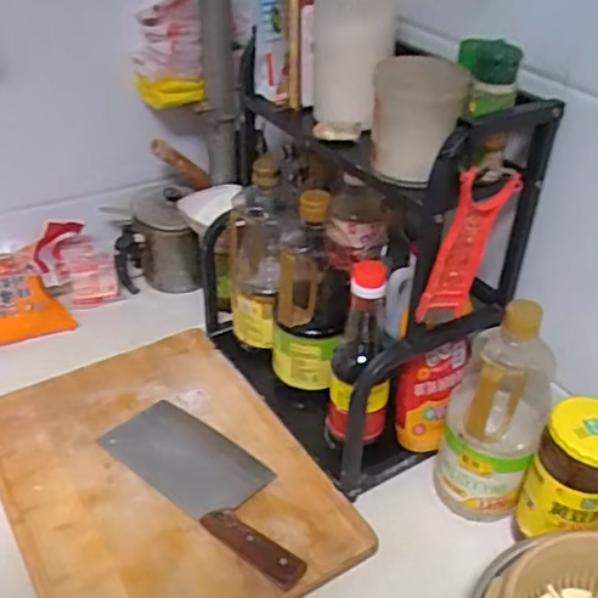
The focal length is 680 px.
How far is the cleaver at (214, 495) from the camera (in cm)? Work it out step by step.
Edges: (115, 426), (304, 575)
Physical size ≈ 26.5 cm
Size in the image = √((304 - 115)² + (575 - 426)²) = 241 px
Depth = focal length × physical size / size in the image = 680 × 26.5 / 241 = 74.8 cm
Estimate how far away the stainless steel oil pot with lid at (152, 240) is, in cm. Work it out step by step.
Edges: (168, 186), (167, 293)
Physical size ≈ 16.6 cm
Size in the image = √((168 - 167)² + (293 - 186)²) = 107 px
Depth = focal length × physical size / size in the image = 680 × 16.6 / 107 = 105.5 cm
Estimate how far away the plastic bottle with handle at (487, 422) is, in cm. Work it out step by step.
Edges: (534, 301), (461, 516)
Physical size ≈ 23.4 cm
Size in the image = √((534 - 461)² + (516 - 301)²) = 227 px
Depth = focal length × physical size / size in the image = 680 × 23.4 / 227 = 70.1 cm
